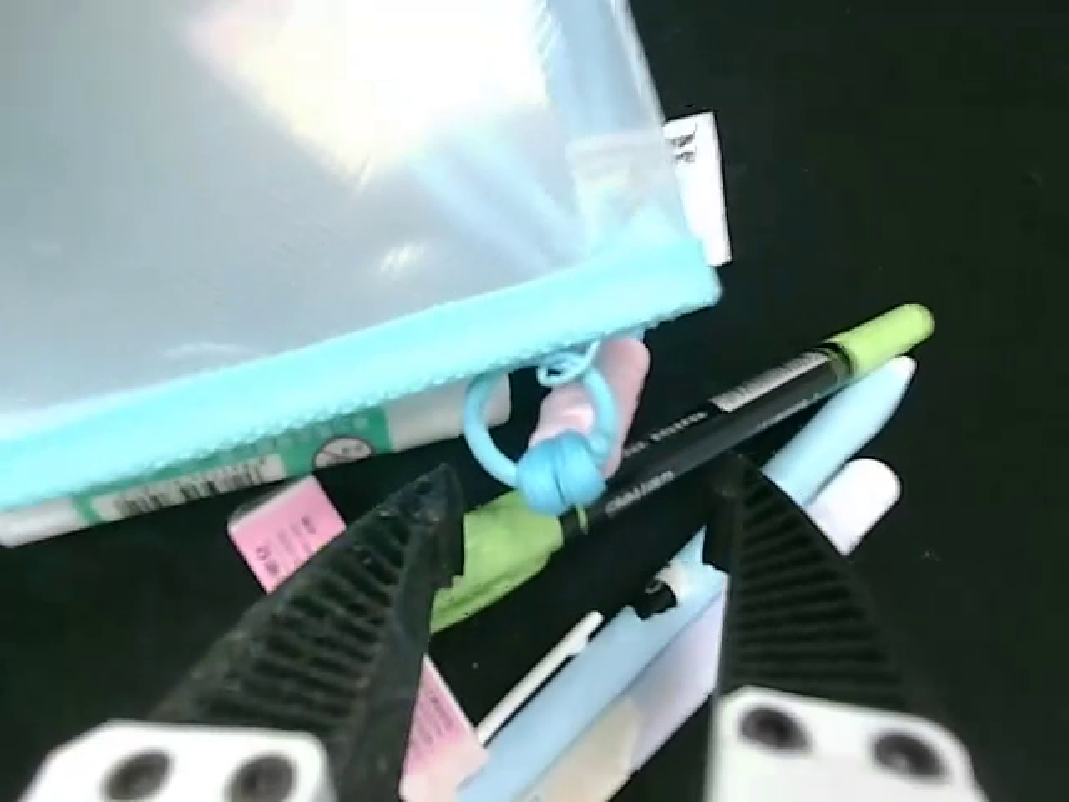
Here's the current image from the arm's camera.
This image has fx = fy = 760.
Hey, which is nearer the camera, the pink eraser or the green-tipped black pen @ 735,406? the pink eraser
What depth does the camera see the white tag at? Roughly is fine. The depth is 0.16 meters.
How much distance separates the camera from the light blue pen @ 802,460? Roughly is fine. Roughly 0.16 meters.
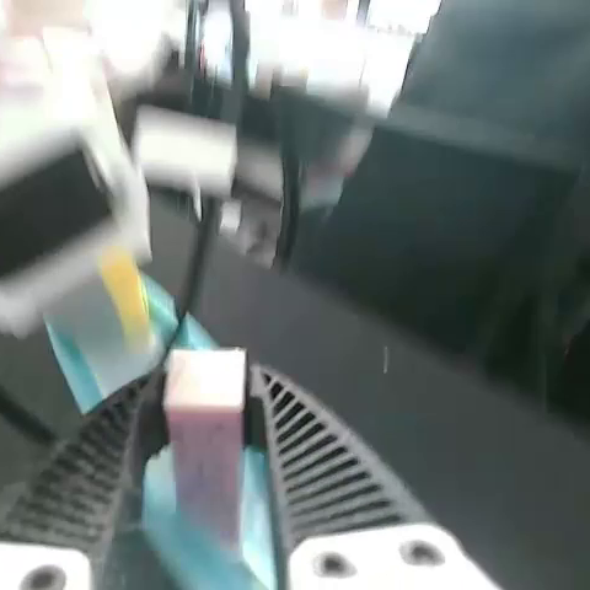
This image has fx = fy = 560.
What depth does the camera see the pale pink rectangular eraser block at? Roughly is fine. The depth is 0.13 meters.
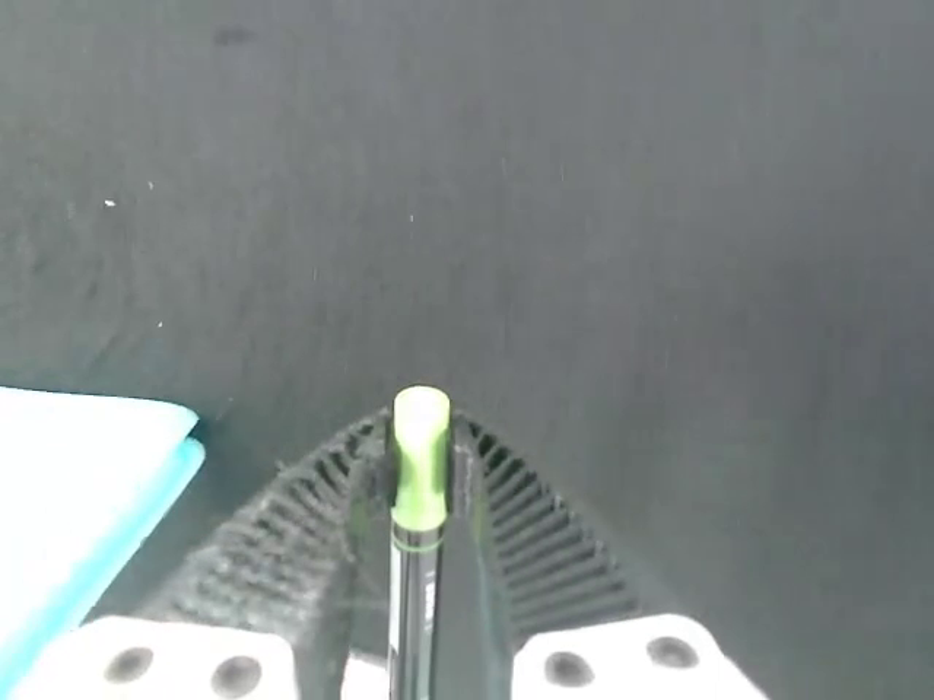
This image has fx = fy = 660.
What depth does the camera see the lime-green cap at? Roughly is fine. The depth is 0.12 meters.
